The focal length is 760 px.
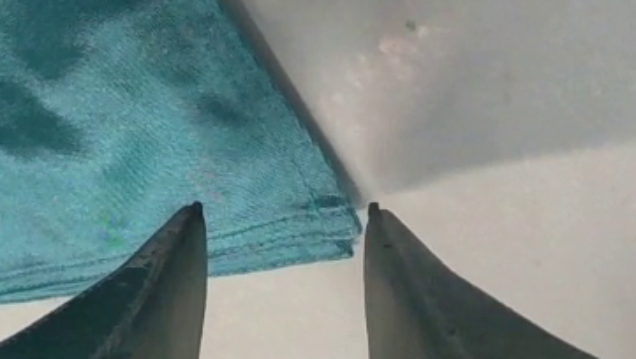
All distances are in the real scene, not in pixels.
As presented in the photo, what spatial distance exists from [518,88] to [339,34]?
0.105 ft

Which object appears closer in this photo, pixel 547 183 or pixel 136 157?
pixel 547 183

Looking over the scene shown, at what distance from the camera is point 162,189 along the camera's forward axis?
172 mm

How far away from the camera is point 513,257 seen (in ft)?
0.520

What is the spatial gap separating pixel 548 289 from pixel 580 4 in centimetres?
6.9

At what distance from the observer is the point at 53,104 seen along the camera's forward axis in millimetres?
163

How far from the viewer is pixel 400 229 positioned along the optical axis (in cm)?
13.1

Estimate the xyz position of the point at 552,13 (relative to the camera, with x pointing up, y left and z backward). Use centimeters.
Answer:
(2.6, -3.6, -11.7)

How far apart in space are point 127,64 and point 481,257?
0.272ft

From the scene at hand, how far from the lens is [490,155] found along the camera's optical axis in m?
0.141

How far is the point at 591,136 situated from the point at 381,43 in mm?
39

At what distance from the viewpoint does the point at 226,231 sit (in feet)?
0.577

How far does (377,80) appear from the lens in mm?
136

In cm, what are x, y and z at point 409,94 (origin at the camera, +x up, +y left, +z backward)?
(1.5, -1.6, -13.6)

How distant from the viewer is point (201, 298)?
0.445 feet

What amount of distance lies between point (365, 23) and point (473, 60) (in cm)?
1.9

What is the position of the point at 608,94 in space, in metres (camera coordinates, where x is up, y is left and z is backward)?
(0.014, -0.047, -0.125)

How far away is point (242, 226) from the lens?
17.2 centimetres

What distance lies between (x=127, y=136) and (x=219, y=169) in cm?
2.1
